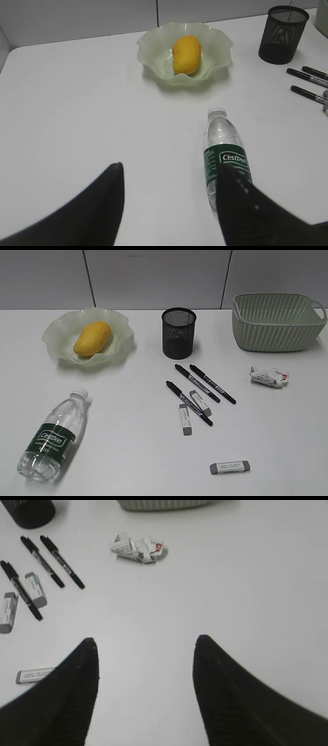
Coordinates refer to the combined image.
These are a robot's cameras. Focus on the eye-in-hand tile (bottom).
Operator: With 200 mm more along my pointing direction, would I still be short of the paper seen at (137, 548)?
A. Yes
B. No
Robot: A
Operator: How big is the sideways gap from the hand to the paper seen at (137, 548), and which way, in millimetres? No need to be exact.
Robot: Left 8 mm
